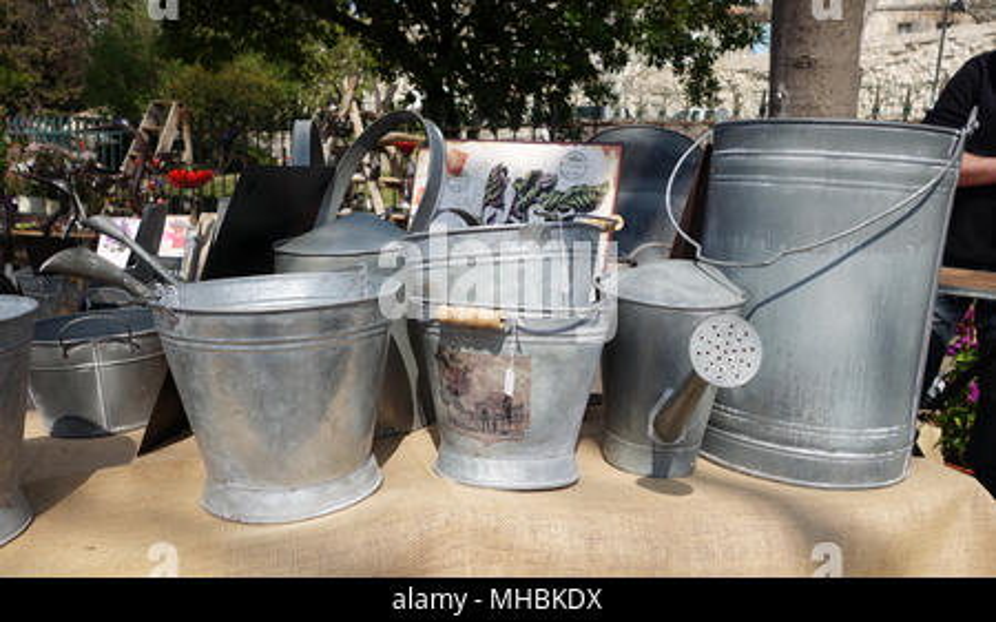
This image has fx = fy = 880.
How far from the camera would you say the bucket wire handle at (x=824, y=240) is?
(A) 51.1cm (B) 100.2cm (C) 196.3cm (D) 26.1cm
B

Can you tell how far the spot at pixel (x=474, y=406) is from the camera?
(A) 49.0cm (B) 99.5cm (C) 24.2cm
B

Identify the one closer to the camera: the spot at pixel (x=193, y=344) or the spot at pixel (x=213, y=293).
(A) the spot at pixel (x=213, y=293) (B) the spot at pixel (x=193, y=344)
B

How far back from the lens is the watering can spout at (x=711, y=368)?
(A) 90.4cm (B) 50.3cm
A

